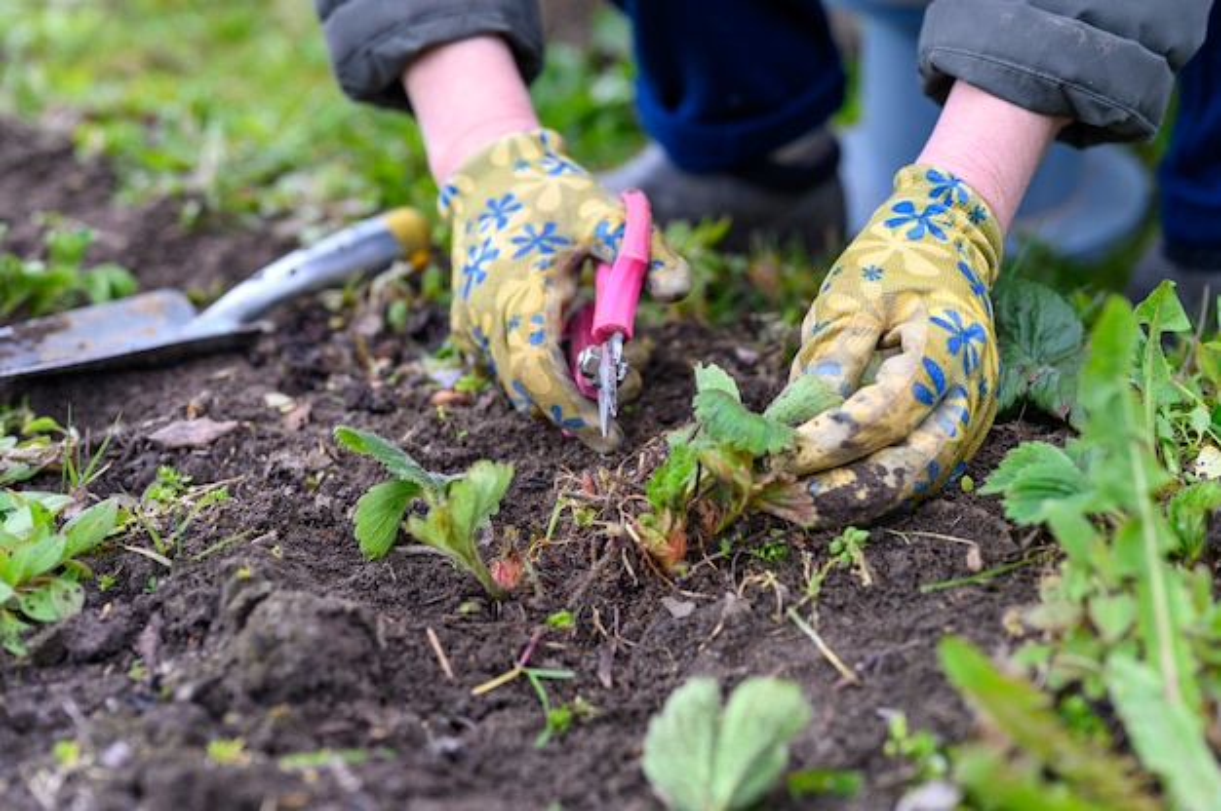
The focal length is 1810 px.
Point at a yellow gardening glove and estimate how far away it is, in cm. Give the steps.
Position in the image: (913, 346)
Edge pixels: (859, 521), (948, 174)
Span in the image = √((948 - 859)² + (521 - 174)²) = 358 px
Actual span ≈ 17.3 cm
Distance from the camera = focal length × actual span / span in the image = 1810 × 17.3 / 358 = 87.5 cm
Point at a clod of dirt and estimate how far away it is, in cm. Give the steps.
Position in the image: (291, 654)
Edge pixels: (186, 679), (381, 636)
Span in the image = √((381 - 186)² + (679 - 636)²) = 200 px
Actual span ≈ 8.6 cm
Distance from the camera = focal length × actual span / span in the image = 1810 × 8.6 / 200 = 77.8 cm
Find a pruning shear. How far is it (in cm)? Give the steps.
Position in the image: (611, 312)
Edge pixels: (603, 435), (640, 192)
Span in the image = √((640 - 603)² + (435 - 192)²) = 246 px
Actual span ≈ 12.5 cm
Distance from the camera = focal length × actual span / span in the image = 1810 × 12.5 / 246 = 92.0 cm
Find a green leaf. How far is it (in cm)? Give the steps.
Position in the image: (1040, 728)
Edge pixels: (937, 646), (1153, 806)
Span in the image = √((1153 - 937)² + (806 - 646)²) = 269 px
Actual span ≈ 10.1 cm
Distance from the camera = focal length × actual span / span in the image = 1810 × 10.1 / 269 = 68.0 cm
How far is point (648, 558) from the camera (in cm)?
85.0
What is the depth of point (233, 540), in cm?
87.9
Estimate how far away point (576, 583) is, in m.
0.855
